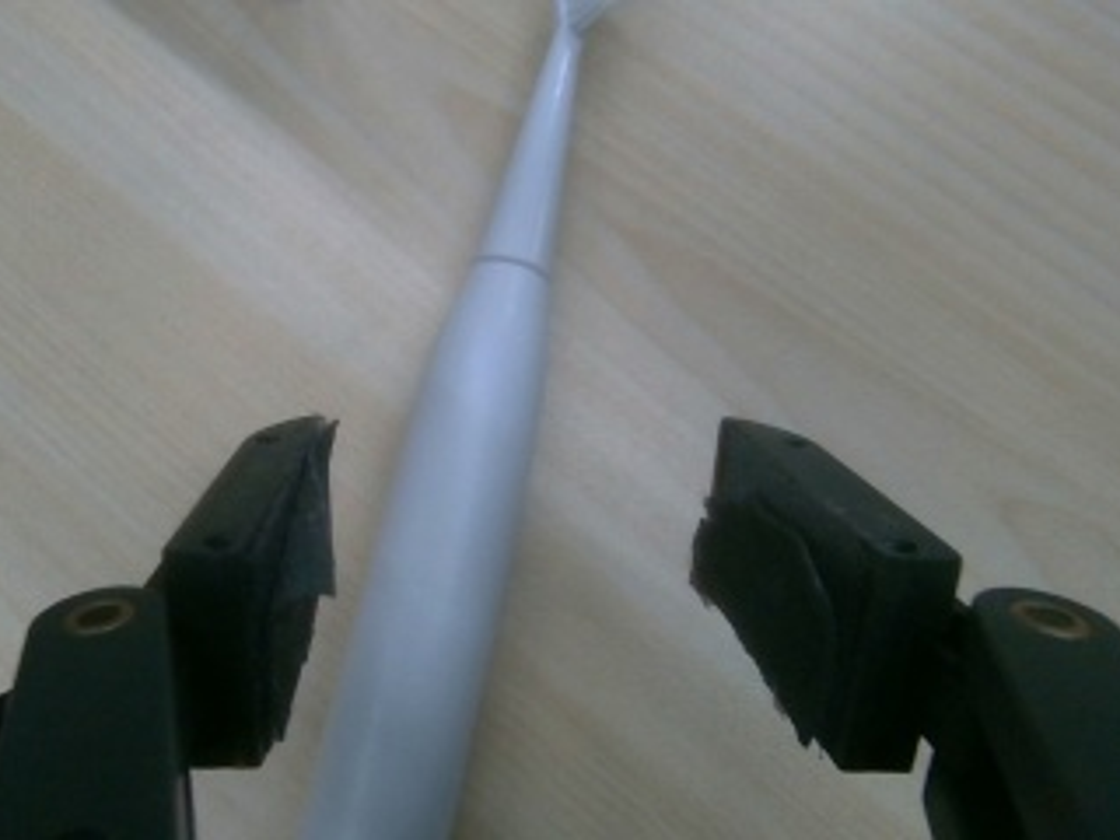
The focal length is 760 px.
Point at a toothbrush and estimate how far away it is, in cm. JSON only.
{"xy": [397, 743], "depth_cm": 13.2}
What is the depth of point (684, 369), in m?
0.160
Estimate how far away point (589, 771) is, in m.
0.145
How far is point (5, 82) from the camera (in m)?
0.175
